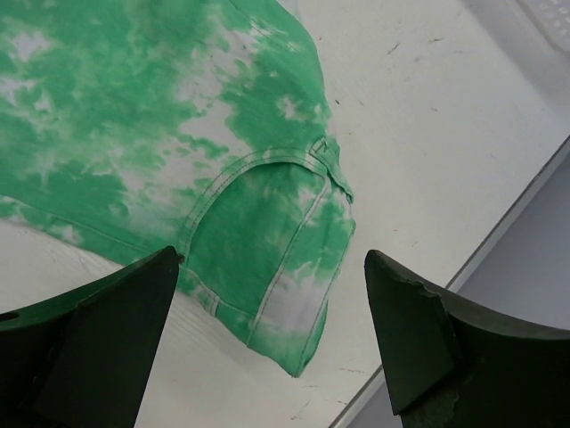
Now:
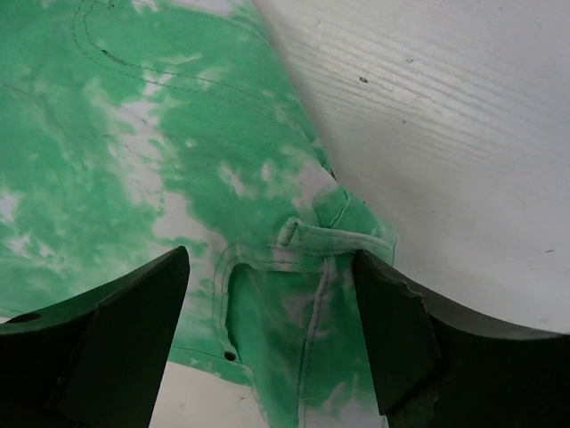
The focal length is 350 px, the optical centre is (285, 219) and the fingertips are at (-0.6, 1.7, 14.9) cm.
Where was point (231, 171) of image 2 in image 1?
[290, 102]
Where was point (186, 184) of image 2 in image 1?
[243, 100]
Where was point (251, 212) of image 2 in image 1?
[295, 129]
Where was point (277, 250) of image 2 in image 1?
[308, 155]
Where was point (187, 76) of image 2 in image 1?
[281, 39]
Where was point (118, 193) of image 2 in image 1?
[164, 86]
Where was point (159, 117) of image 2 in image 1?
[258, 50]
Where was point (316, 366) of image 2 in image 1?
[300, 243]
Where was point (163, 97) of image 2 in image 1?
[262, 41]
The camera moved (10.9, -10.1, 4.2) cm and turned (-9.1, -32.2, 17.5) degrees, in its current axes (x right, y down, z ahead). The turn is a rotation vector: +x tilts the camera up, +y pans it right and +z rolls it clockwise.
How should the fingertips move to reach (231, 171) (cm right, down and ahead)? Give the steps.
Match in image 1: (290, 102)
Lens distortion: small
Corrected for the turn = (290, 102) rotated by (9.1, 32.2, -17.5) degrees = (459, -19)
Disparity in x = 459 − 231 = 228 px
Pixels from centre = 459 − 285 = 174 px
Depth = (focal length × move right − pixels from centre × move ahead) / disparity = (350 × 10.9 − 174 × 4.2) / 228 = (3815 − 730.8) / 228 = 3084.2 / 228 = 13.5 cm
Right of the camera = (x − centre x) × depth / focal length = (231 − 285) × 13.5 / 350 = -2.1 cm
Down from the camera = (y − centre y) × depth / focal length = (171 − 219) × 13.5 / 350 = -1.9 cm
From the fingertips = (right, down, depth) − fingertips = (-2.1, -1.9, 13.5) − (-0.6, 1.7, 14.9) = (-1.5, -3.6, -1.4) cm
Between the fingers? no
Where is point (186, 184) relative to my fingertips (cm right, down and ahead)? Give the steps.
Match in image 1: (243, 100)
Lens distortion: small
Corrected for the turn = (243, 100) rotated by (9.1, 32.2, -17.5) degrees = (401, 11)
Disparity in x = 401 − 186 = 215 px
Pixels from centre = 401 − 285 = 116 px
Depth = (focal length × move right − pixels from centre × move ahead) / disparity = (350 × 10.9 − 116 × 4.2) / 215 = (3815 − 487.2) / 215 = 3327.8 / 215 = 15.5 cm
Right of the camera = (x − centre x) × depth / focal length = (186 − 285) × 15.5 / 350 = -4.4 cm
Down from the camera = (y − centre y) × depth / focal length = (184 − 219) × 15.5 / 350 = -1.6 cm
From the fingertips = (right, down, depth) − fingertips = (-4.4, -1.6, 15.5) − (-0.6, 1.7, 14.9) = (-3.8, -3.3, 0.6) cm
Between the fingers? no
